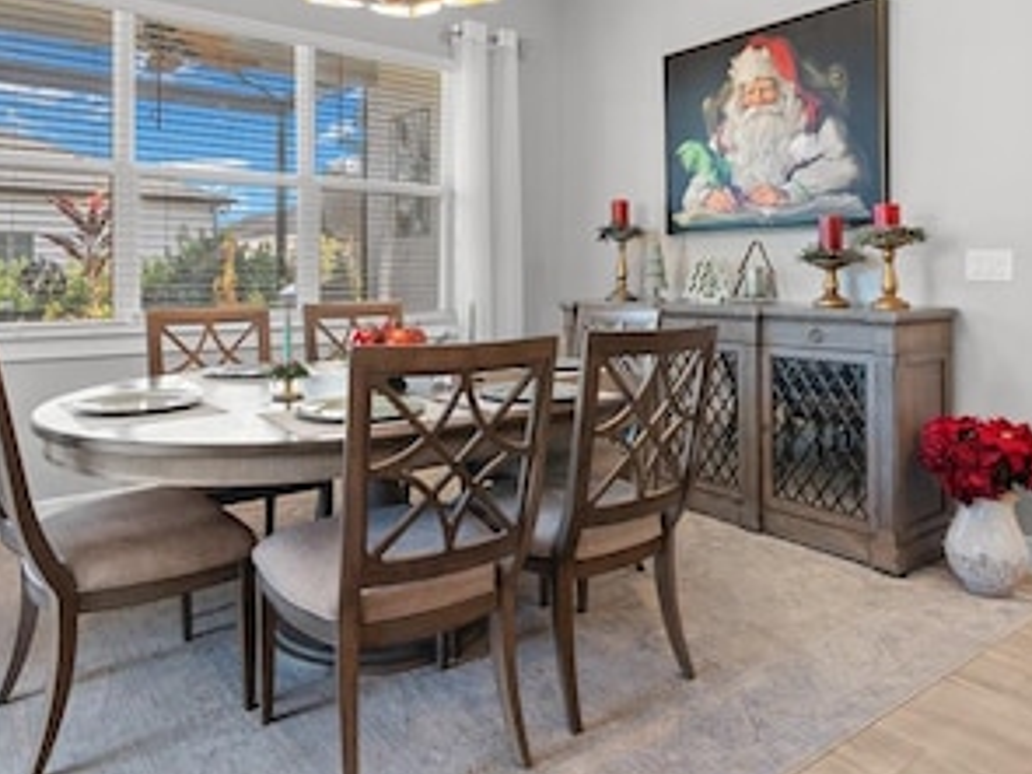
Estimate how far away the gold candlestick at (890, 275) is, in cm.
314.1
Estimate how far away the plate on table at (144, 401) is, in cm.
210.7
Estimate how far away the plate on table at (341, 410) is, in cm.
198.5
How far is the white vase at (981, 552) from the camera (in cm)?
271.1
